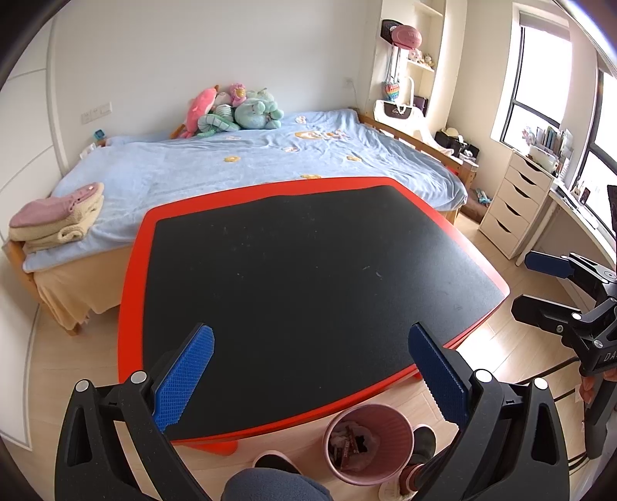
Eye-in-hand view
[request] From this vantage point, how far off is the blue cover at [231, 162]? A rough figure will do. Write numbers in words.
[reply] Eighty-five centimetres
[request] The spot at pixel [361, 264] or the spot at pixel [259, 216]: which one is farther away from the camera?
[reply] The spot at pixel [259, 216]
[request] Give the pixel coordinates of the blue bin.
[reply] Not in this picture
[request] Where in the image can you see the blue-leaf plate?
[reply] No blue-leaf plate visible
